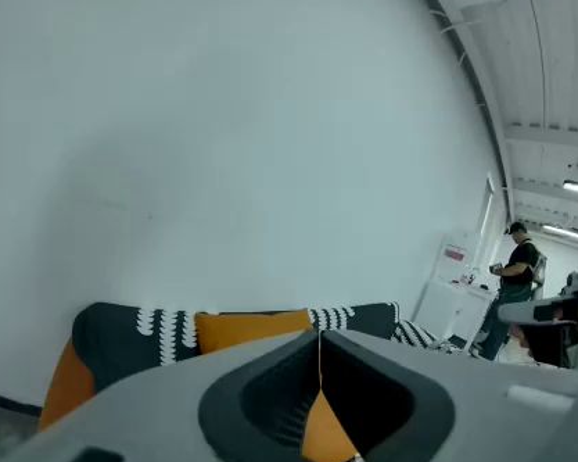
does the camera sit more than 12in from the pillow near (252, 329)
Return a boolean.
true
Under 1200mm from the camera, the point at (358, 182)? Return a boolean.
true
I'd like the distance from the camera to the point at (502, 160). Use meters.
The camera is 2.526m from the point at (502, 160).
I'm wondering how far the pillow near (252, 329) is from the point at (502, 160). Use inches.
My estimate is 182.8in.
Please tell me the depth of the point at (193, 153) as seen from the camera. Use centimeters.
Maybe 56.2cm.
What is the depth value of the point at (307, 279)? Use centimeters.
Around 87.0cm.
